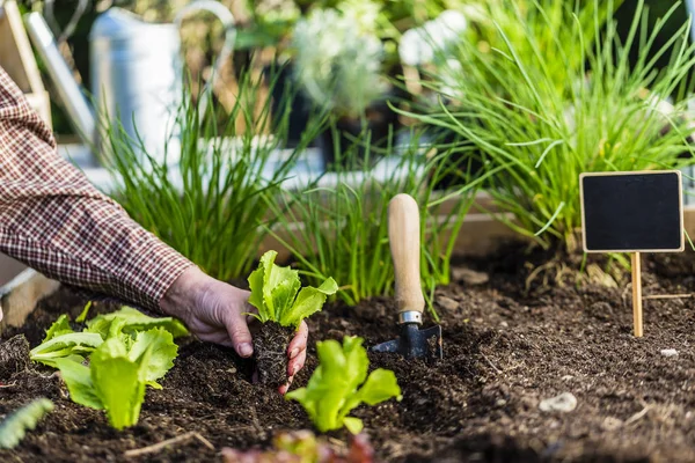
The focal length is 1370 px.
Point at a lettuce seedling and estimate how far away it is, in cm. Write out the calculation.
Pixel: (97, 333)
Edge pixels: (31, 350), (175, 318)
Apparent size = √((175 − 31)² + (350 − 318)²) = 148 px
Real size ≈ 14.0 cm
Depth = focal length × real size ÷ apparent size = 1370 × 14.0 ÷ 148 = 129.6 cm
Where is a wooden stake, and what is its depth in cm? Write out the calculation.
Pixel: (637, 294)
Edge pixels: (636, 252), (637, 337)
Apparent size = √((637 − 636)² + (337 − 252)²) = 85 px
Real size ≈ 8.2 cm
Depth = focal length × real size ÷ apparent size = 1370 × 8.2 ÷ 85 = 132.2 cm
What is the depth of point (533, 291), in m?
1.573
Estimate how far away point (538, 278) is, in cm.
159.5
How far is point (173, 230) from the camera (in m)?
1.577
